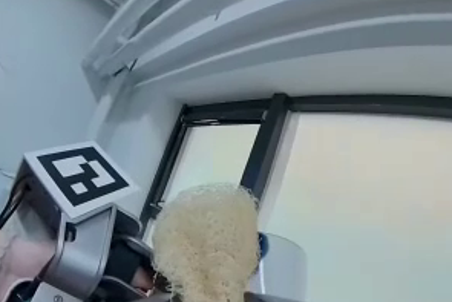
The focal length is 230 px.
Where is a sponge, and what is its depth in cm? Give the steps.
Position in the image: (204, 265)
Endpoints: (166, 277), (252, 277)
Apparent size = 252 - 166 = 86 px
Actual size: about 4.0 cm
Depth = focal length * actual size / apparent size = 230 * 4.0 / 86 = 10.7 cm
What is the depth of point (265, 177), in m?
1.163
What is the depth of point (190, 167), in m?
1.657
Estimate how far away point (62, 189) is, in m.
0.134
